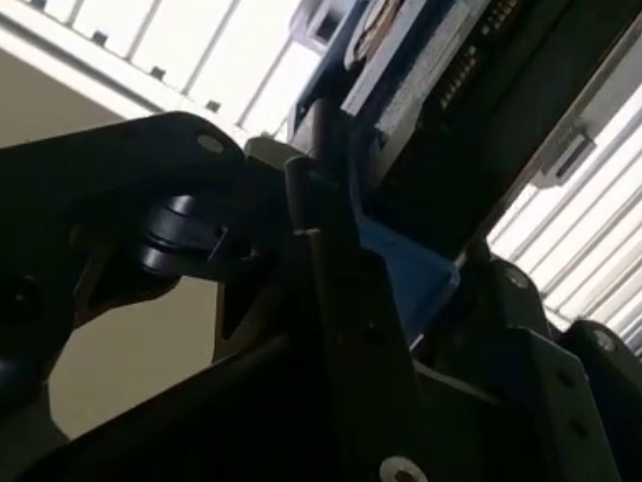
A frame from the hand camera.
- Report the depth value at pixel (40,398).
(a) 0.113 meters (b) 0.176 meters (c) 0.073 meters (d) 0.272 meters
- (c) 0.073 meters
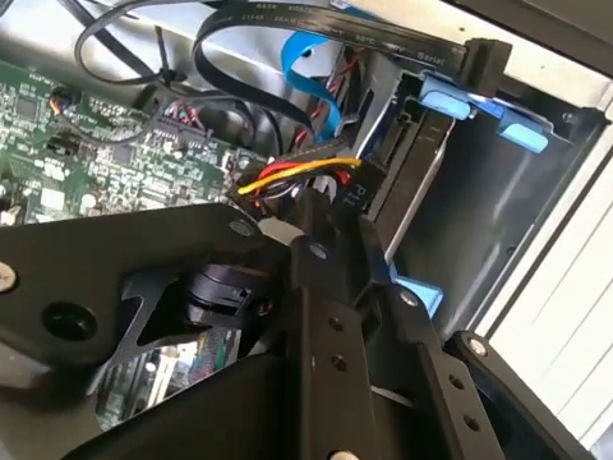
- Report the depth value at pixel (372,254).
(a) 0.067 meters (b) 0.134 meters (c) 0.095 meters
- (b) 0.134 meters
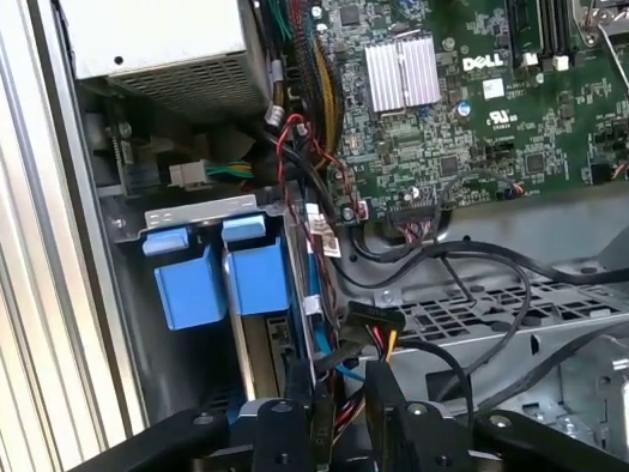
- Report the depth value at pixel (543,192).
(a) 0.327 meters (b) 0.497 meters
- (a) 0.327 meters
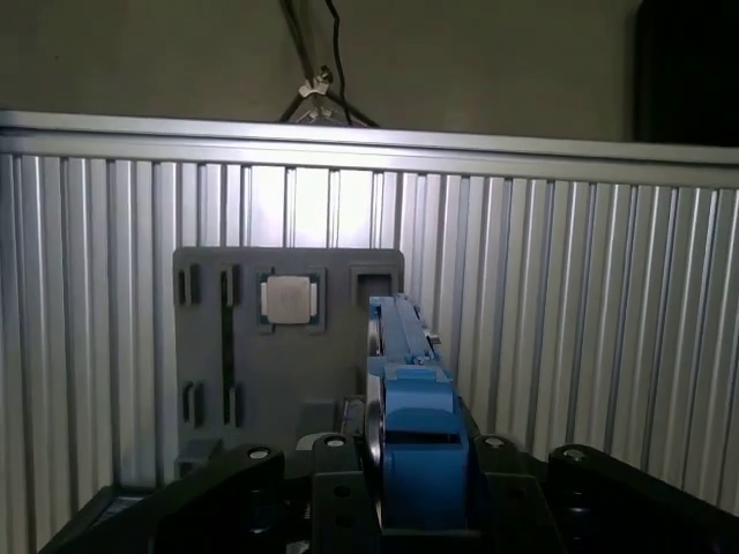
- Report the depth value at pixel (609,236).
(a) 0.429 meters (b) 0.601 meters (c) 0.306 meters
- (a) 0.429 meters
